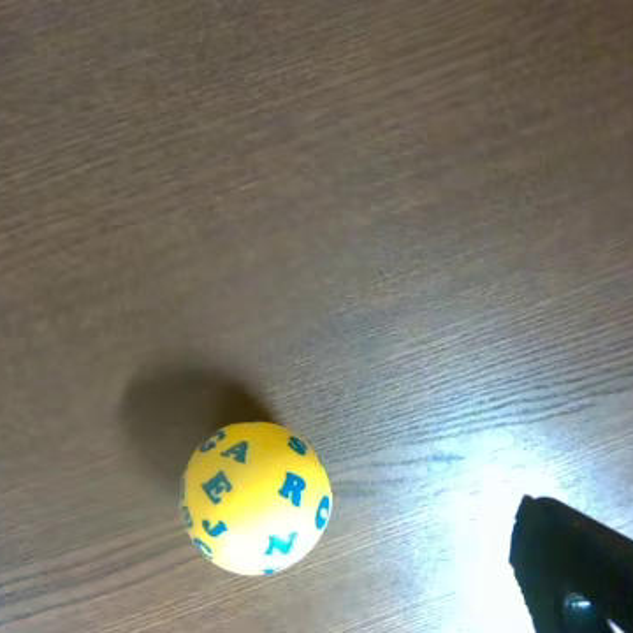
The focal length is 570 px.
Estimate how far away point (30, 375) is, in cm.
27.1
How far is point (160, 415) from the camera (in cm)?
28.0
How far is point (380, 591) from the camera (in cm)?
30.8
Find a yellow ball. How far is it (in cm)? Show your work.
Pixel: (255, 493)
Edge pixels: (256, 422), (256, 574)
Apparent span = 574 − 422 = 152 px
Real span ≈ 6.0 cm
Distance = focal length × real span ÷ apparent span = 570 × 6.0 ÷ 152 = 22.5 cm
